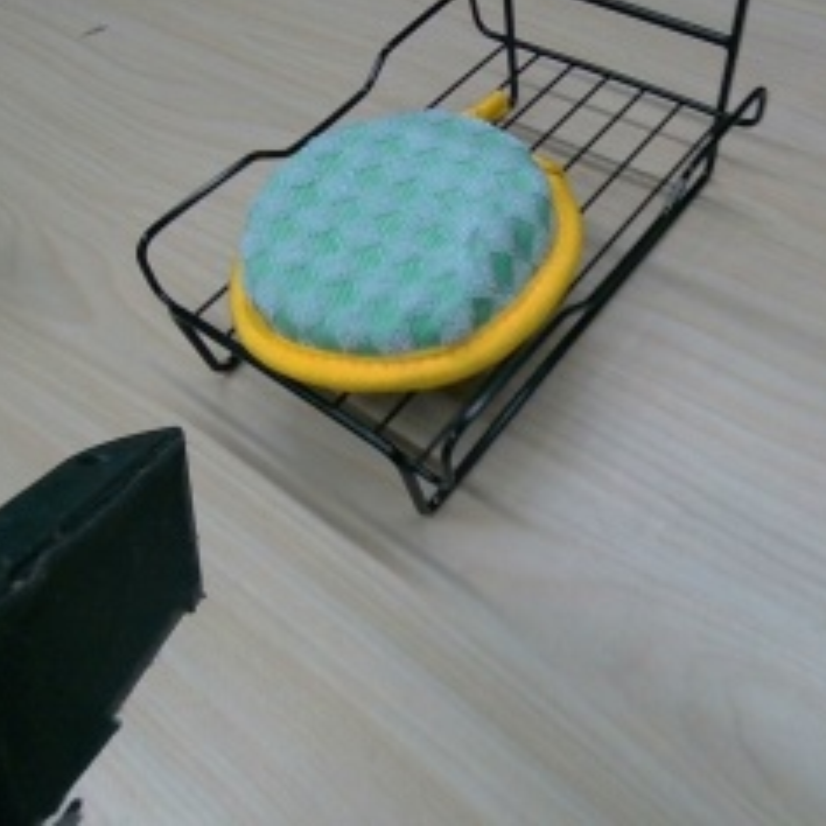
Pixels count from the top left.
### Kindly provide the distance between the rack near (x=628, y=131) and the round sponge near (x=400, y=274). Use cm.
Just about 17.7 cm.

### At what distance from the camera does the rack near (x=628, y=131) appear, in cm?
35.4 cm or so.

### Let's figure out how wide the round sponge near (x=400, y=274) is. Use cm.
Approximately 11.0 cm.

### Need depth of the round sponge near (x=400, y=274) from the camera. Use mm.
Somewhere near 231 mm.

